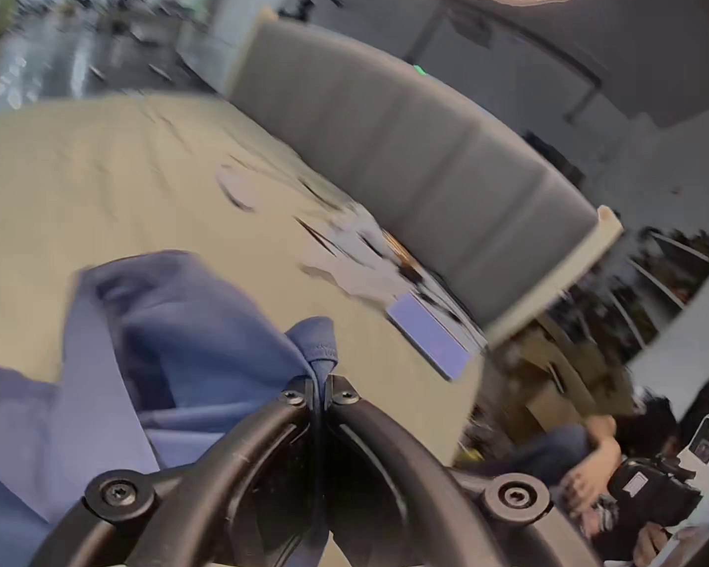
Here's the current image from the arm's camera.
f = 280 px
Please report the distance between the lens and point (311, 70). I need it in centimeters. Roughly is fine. ~55 centimeters
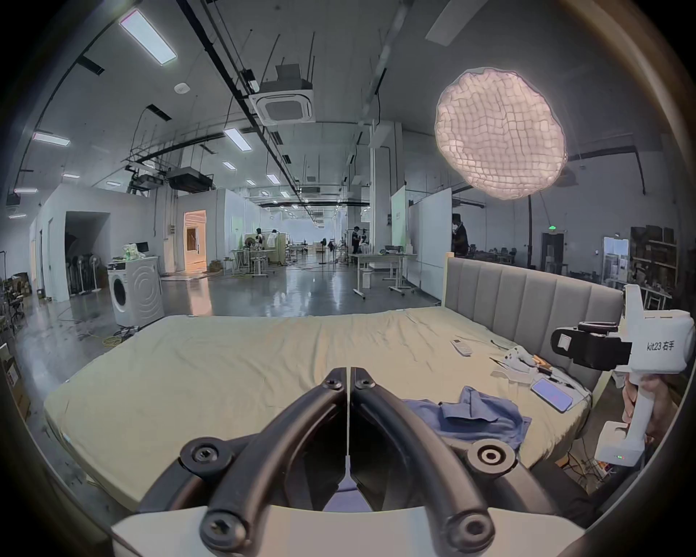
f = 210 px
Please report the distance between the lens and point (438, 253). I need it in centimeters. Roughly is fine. ~316 centimeters
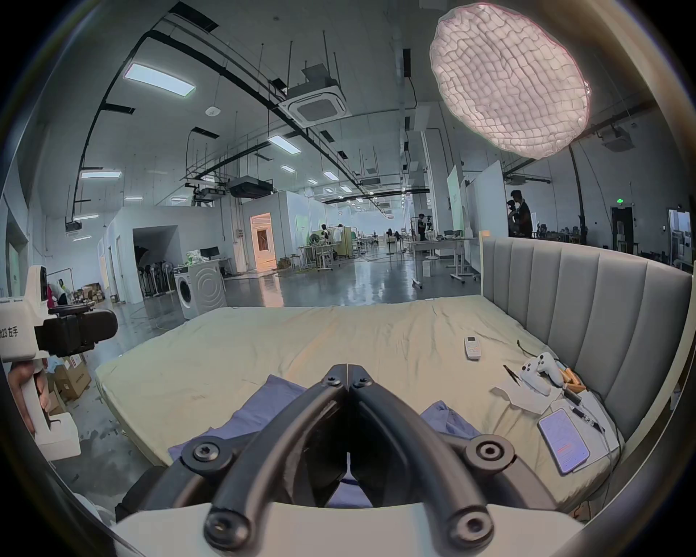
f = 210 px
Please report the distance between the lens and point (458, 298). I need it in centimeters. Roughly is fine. ~110 centimeters
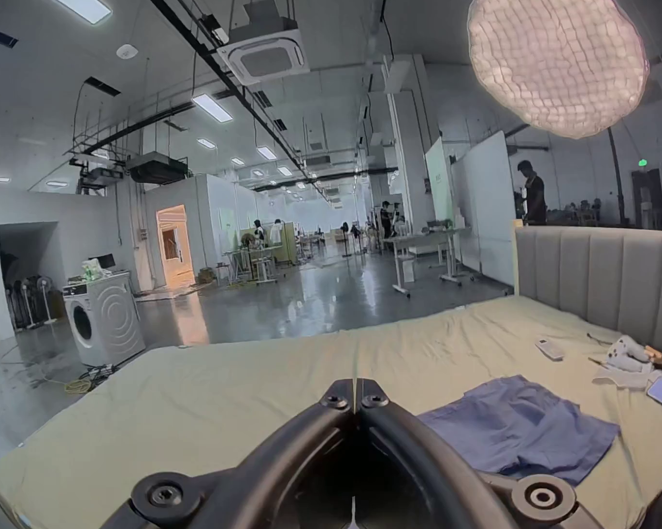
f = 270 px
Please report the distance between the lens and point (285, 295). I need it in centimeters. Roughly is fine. ~448 centimeters
